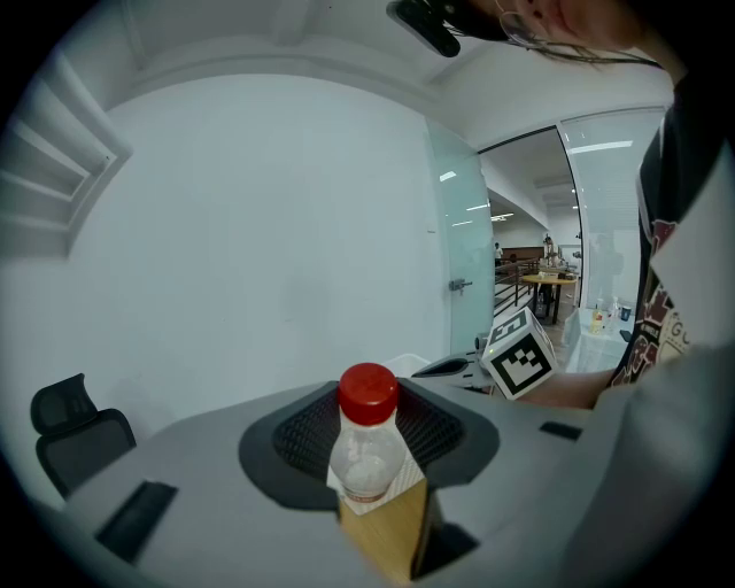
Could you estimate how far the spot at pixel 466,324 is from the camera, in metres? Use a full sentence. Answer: Looking through the camera, the spot at pixel 466,324 is about 1.440 metres away.
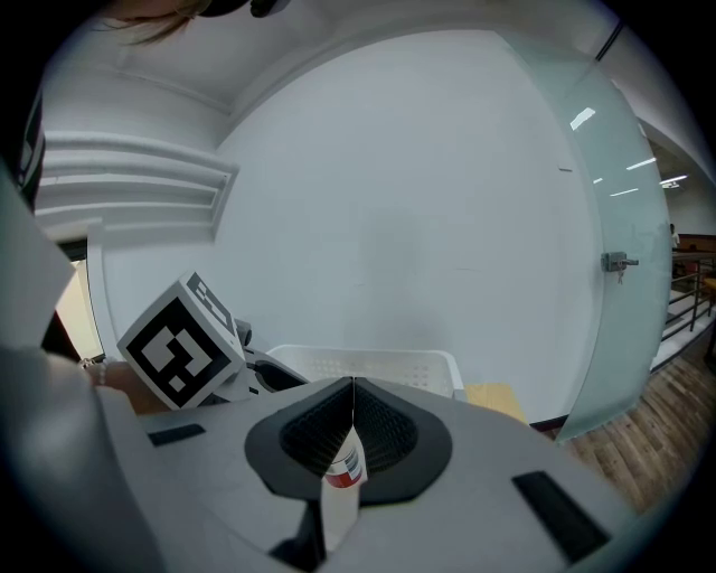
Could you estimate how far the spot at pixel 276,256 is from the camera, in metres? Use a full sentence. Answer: Looking through the camera, the spot at pixel 276,256 is about 0.931 metres away.
